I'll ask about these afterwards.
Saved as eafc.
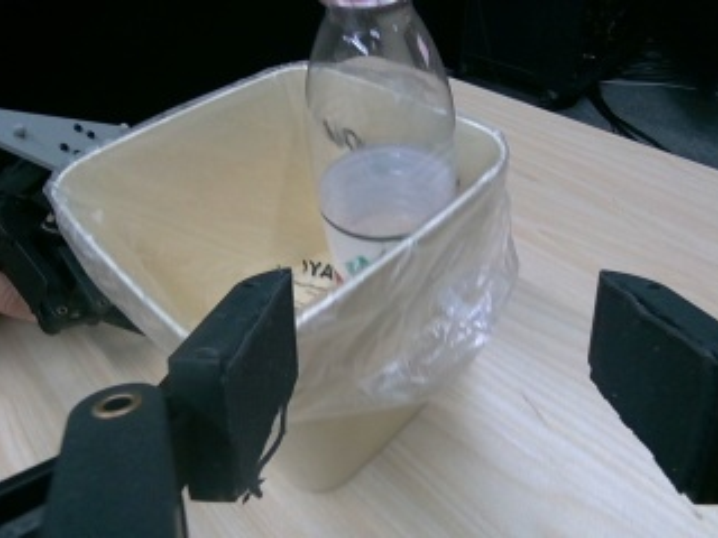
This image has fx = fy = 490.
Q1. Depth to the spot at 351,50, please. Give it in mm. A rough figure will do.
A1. around 161 mm

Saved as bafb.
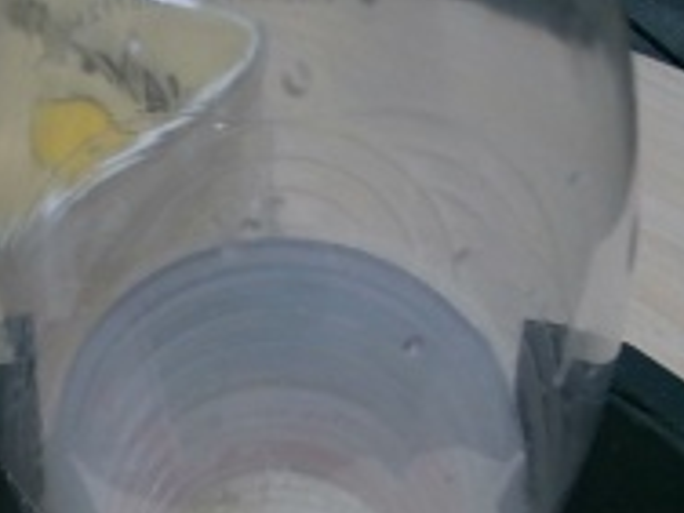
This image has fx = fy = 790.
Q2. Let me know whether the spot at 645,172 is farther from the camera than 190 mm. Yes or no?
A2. yes

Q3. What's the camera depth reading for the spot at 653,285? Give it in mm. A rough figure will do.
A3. around 348 mm

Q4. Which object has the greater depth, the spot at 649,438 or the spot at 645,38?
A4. the spot at 645,38

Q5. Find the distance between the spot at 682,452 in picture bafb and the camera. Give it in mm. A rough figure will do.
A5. around 76 mm

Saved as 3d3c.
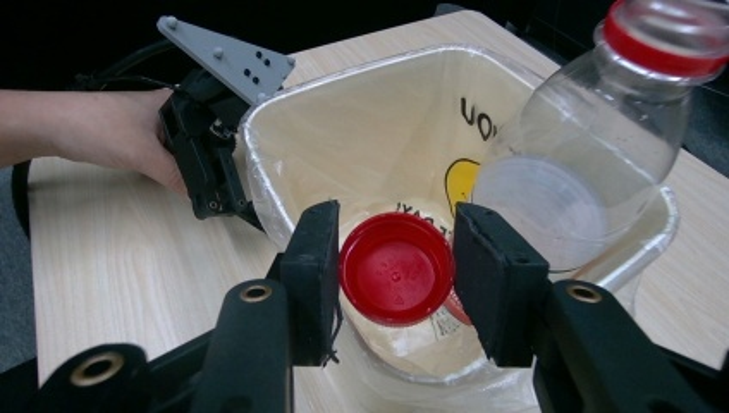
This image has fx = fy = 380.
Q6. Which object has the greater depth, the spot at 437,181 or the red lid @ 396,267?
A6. the spot at 437,181

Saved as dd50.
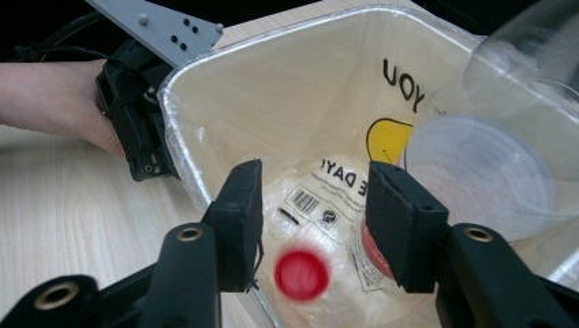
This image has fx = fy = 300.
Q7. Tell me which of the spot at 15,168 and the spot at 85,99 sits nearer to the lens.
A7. the spot at 85,99

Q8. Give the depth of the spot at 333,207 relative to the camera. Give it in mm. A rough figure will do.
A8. around 258 mm

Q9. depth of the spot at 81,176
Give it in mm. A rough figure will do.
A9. around 278 mm

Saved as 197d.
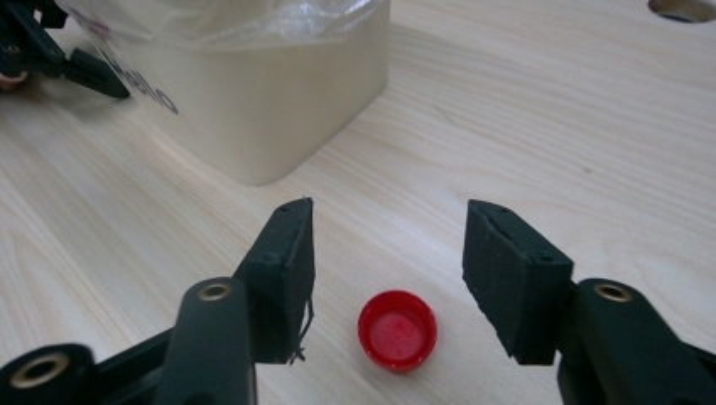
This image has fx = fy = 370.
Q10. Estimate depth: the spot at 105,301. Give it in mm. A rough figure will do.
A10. around 182 mm

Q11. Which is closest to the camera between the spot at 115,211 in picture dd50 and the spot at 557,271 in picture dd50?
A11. the spot at 557,271 in picture dd50

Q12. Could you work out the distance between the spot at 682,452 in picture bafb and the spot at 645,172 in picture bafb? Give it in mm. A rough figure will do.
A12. around 343 mm

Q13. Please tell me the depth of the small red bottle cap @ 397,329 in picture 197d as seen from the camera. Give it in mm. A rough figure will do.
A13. around 159 mm

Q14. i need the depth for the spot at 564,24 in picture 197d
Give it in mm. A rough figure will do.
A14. around 300 mm

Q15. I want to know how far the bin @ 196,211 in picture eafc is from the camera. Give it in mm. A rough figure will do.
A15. around 287 mm

